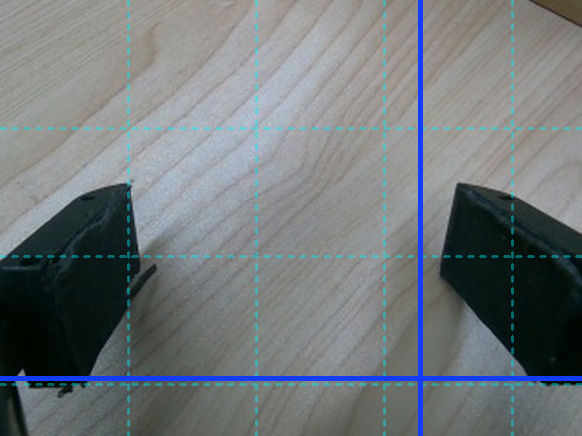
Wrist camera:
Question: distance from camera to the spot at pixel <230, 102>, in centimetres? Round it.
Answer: 12

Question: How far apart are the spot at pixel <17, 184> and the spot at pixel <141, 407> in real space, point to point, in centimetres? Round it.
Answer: 7

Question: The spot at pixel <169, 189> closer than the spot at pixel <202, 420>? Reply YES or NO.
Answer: NO.

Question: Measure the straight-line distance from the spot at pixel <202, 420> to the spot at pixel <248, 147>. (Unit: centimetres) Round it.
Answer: 7

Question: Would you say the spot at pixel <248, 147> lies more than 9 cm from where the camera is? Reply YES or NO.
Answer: YES.

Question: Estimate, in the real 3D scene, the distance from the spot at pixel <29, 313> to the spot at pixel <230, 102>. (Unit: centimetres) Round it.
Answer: 8

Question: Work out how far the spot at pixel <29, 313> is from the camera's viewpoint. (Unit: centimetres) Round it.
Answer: 6

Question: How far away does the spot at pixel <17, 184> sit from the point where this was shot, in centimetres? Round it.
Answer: 11

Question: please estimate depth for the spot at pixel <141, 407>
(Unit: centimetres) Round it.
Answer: 9

